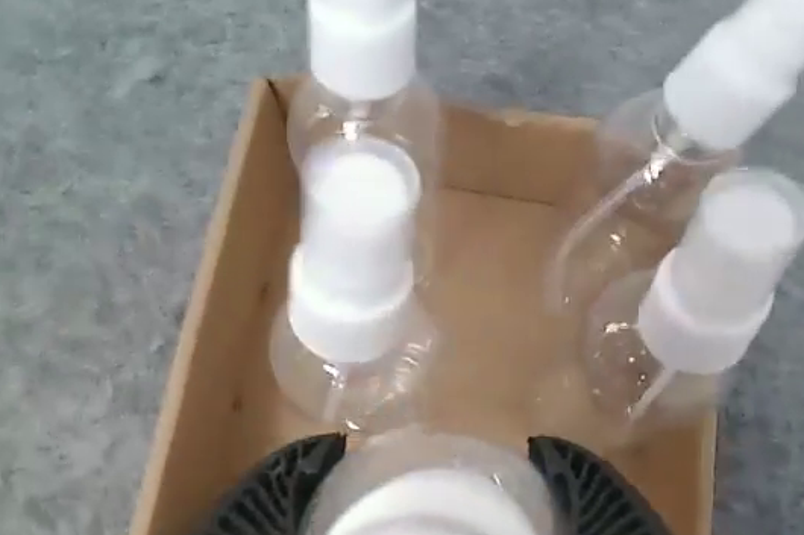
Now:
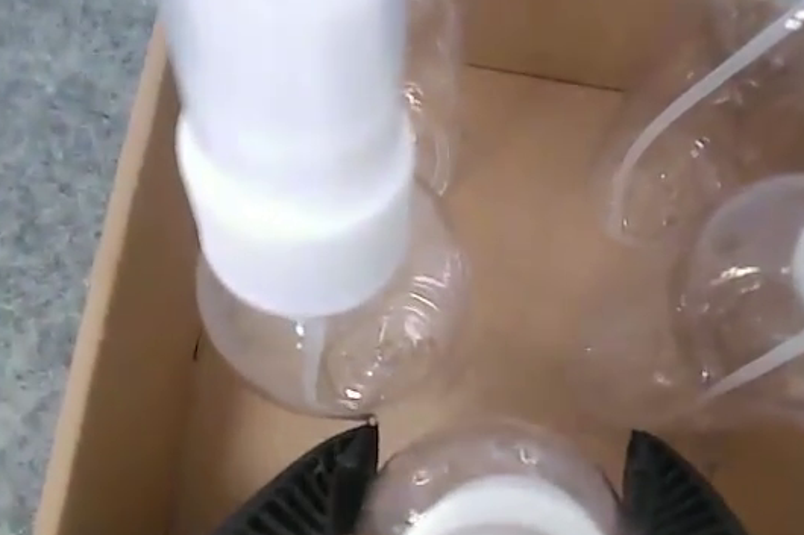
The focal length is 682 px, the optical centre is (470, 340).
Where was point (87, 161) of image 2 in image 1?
[172, 263]
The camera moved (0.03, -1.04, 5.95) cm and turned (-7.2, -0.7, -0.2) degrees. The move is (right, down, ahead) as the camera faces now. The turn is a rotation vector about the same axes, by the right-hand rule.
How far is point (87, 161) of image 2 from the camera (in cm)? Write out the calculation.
In image 1: (172, 263)
Lens distortion: small
With the camera's turn undone = (172, 263) rotated by (7.2, 0.7, 0.2) degrees = (176, 174)
Parallax in x = 176 - 87 = 89 px
Pixels from centre = 176 - 470 = -294 px
Depth = (focal length · move right - pixels from centre · move ahead) / parallax = (682 · 0.03 - (-294) · 5.95) / 89 = (20.46 - (-1749.3)) / 89 = 1769.76 / 89 = 19.9 cm
